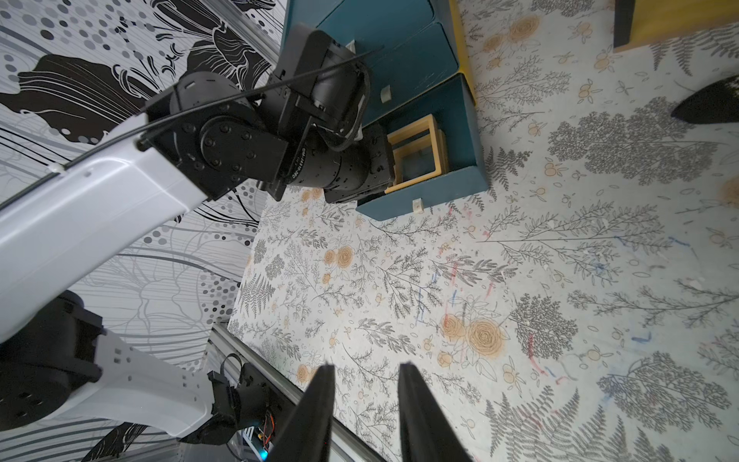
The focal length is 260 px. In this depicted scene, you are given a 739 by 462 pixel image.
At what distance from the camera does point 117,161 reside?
179 millimetres

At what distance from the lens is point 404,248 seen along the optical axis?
411mm

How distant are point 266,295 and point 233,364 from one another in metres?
0.173

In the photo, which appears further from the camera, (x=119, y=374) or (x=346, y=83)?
(x=119, y=374)

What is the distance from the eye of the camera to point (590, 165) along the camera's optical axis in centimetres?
29.0

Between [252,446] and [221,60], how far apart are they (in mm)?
838

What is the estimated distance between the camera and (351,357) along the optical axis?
418mm

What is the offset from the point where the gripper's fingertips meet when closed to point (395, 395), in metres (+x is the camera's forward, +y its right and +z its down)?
(0.261, 0.041, 0.162)

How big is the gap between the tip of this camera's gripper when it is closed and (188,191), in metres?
0.196

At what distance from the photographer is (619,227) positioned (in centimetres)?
26.1

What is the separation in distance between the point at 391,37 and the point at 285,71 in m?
0.147

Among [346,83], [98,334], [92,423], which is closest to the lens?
[346,83]

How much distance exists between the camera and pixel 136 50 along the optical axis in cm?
55.5

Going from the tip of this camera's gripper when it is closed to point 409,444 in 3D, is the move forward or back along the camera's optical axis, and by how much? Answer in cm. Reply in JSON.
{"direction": "back", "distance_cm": 2.5}

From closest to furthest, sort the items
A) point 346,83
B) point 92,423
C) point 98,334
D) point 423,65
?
point 346,83, point 98,334, point 423,65, point 92,423

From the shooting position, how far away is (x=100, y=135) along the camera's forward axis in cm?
52.9

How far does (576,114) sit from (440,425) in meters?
0.382

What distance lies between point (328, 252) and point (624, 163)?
1.443 ft

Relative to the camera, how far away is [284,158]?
0.236 metres

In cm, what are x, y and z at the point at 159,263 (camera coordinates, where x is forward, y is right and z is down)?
(62.6, -50.0, 7.4)

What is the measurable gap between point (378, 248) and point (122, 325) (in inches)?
24.40

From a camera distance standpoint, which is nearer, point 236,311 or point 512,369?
point 512,369

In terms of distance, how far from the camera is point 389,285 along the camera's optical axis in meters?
0.410

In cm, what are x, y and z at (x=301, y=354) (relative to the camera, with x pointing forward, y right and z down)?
(48.9, -12.1, 21.9)

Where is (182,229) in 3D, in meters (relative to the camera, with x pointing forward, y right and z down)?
(0.653, -0.463, -0.003)

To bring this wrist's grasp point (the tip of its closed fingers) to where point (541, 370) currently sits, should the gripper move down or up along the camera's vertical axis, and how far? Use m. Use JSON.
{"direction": "down", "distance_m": 0.086}
